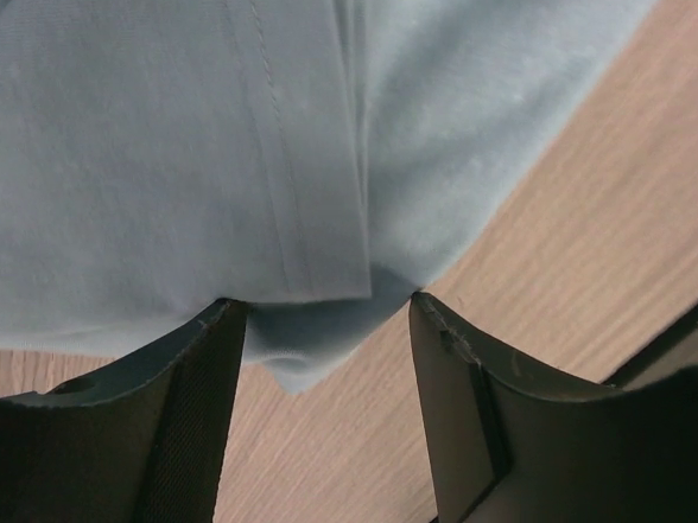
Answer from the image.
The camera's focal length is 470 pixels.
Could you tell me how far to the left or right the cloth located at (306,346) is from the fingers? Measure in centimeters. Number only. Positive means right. -1.0
